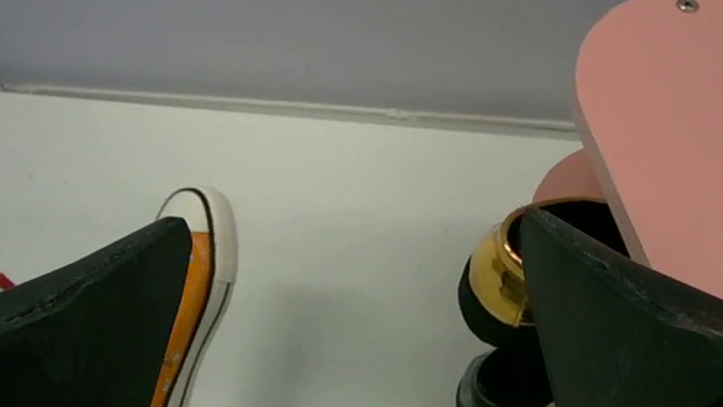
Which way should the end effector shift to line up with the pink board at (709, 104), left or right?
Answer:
right
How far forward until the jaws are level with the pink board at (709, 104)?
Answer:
128 millimeters
